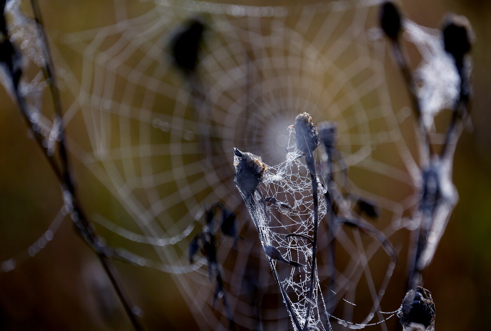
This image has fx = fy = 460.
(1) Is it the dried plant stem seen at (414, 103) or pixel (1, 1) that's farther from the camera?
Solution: The dried plant stem seen at (414, 103).
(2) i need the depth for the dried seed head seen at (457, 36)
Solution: 120 mm.
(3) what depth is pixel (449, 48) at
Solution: 119 mm.
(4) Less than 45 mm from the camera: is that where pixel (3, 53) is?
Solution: No.
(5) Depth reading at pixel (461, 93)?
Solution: 115 mm.
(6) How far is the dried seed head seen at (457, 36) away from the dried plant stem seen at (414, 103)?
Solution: 20 mm.
